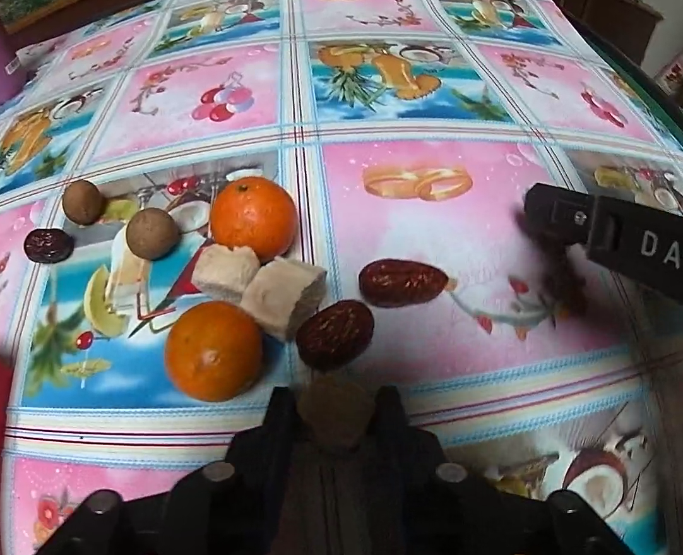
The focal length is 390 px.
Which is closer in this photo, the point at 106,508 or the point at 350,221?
the point at 106,508

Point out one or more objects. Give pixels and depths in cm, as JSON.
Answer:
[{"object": "table", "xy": [494, 355], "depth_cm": 13.4}]

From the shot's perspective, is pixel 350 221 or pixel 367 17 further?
pixel 367 17

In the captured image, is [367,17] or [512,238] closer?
[512,238]

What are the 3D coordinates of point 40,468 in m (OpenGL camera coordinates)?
(-0.120, -0.073, -0.105)

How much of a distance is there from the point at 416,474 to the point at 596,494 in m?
0.088

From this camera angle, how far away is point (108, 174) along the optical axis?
19.0 cm

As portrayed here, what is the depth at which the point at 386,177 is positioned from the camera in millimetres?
181

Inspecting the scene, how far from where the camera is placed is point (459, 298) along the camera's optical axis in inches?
5.78

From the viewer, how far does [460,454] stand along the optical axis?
0.115 metres

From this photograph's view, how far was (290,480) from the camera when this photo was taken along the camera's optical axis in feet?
0.363

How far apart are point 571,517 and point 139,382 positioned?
142 millimetres

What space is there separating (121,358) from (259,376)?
0.058 meters

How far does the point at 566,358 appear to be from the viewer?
0.435 feet

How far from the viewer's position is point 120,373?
0.129 m

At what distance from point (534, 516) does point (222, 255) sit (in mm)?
121

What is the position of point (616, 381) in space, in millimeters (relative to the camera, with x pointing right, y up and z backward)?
(114, -40, -126)

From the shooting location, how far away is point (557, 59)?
0.284 meters
